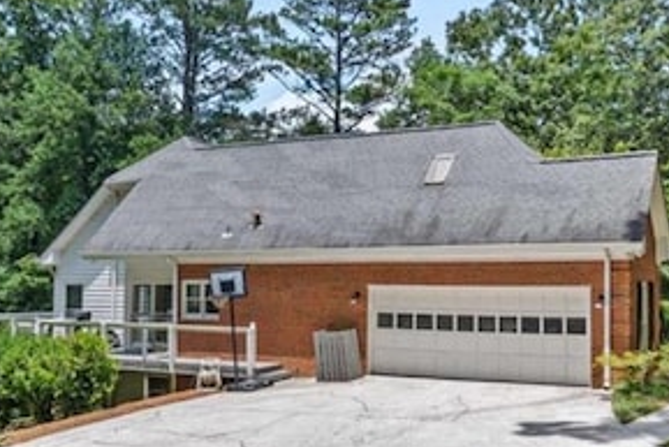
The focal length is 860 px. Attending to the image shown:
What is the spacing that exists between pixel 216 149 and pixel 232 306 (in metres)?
7.55

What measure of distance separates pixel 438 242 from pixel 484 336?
2.17 metres

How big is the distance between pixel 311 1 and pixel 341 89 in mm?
4362

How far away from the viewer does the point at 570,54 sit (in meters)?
35.7

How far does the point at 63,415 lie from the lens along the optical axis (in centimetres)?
1588

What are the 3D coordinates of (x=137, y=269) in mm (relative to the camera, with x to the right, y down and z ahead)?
(-5342, 1268, 23707)

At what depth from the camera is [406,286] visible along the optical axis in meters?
18.5

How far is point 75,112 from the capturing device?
36.3 meters

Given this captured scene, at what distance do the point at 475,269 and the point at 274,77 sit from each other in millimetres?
27151

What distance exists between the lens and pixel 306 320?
19651 millimetres

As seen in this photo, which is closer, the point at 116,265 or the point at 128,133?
the point at 116,265

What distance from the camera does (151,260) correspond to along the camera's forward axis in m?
22.8

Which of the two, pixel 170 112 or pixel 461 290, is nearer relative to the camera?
pixel 461 290

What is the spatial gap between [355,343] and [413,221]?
9.66ft

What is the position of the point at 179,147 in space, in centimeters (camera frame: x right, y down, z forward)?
(-472, -233, 2657)

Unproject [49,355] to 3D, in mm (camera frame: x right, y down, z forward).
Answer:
(-5044, 2349, 15506)

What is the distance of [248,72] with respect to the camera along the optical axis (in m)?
43.5

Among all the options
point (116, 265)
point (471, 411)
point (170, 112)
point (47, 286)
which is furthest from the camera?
point (170, 112)

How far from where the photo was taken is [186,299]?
71.6ft

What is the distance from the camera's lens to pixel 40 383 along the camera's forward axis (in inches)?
601

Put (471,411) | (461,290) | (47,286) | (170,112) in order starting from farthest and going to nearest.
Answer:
(170,112)
(47,286)
(461,290)
(471,411)

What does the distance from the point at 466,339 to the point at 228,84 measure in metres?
28.3

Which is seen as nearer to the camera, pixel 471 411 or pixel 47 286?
pixel 471 411
